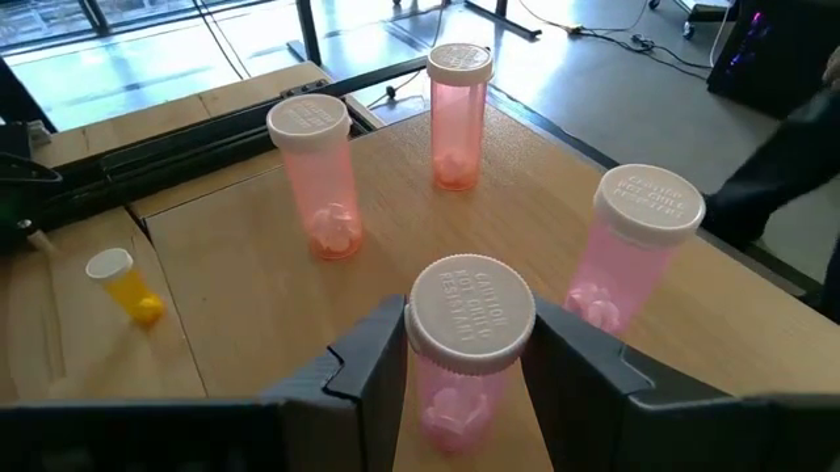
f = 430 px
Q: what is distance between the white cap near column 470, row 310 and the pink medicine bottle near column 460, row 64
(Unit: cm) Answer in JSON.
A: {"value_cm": 11.5}
